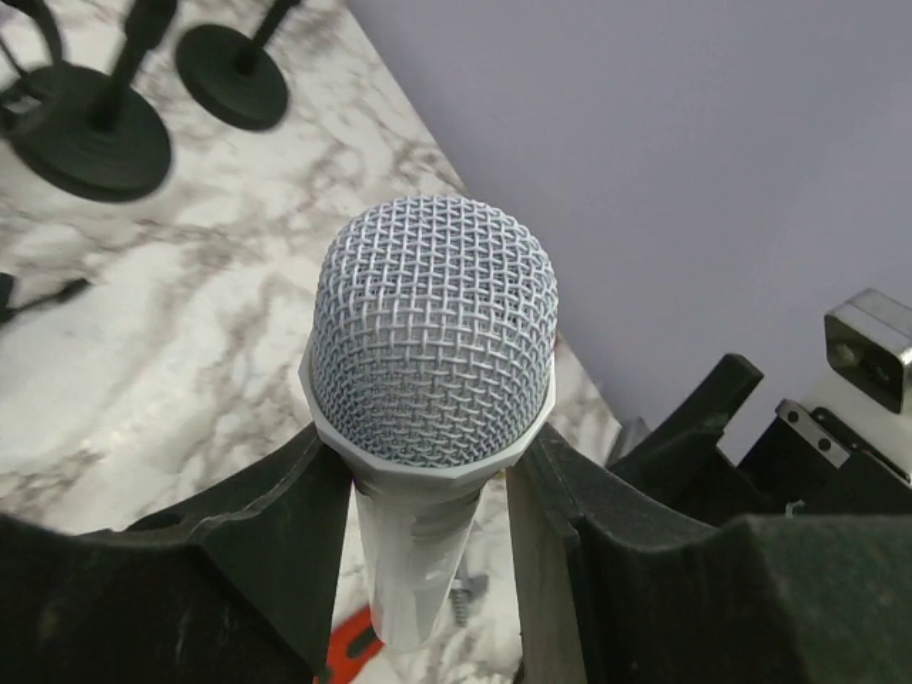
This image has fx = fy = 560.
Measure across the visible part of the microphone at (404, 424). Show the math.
True size: about 4.3 cm
Endpoints: (314, 422), (540, 428)
Size in pixels = sqrt((540 - 314)^2 + (428 - 422)^2) = 226 px
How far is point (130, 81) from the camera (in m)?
0.374
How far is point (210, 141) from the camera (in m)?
0.489
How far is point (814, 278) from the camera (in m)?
0.656
